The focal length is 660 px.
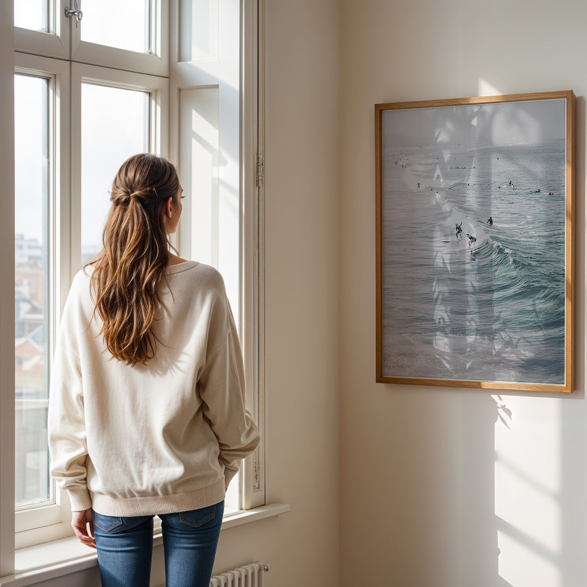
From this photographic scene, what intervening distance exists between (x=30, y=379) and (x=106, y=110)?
2.77 ft

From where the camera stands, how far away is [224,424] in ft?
5.31

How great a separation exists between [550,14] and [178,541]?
2115 mm

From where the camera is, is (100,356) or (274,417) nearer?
(100,356)

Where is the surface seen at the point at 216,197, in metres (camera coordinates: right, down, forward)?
(-0.25, -0.32, 2.18)

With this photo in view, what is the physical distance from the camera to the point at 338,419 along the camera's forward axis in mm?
2650

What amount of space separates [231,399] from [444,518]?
1.27 meters

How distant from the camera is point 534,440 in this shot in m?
2.34

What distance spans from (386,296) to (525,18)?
112 cm

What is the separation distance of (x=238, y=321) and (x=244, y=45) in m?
0.89

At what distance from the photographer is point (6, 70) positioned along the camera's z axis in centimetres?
152

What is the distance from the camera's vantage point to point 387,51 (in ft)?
8.39

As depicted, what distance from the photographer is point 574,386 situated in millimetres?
2314

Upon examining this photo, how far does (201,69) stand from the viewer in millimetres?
2168

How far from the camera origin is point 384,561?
8.45 ft

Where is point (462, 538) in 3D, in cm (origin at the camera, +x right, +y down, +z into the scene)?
(63, 91, 245)

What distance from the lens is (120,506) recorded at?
155 cm

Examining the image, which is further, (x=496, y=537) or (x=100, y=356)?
(x=496, y=537)

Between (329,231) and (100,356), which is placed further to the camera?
(329,231)

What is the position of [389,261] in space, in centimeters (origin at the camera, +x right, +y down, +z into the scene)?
(37, -12, 255)

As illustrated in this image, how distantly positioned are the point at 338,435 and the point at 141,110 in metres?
1.44
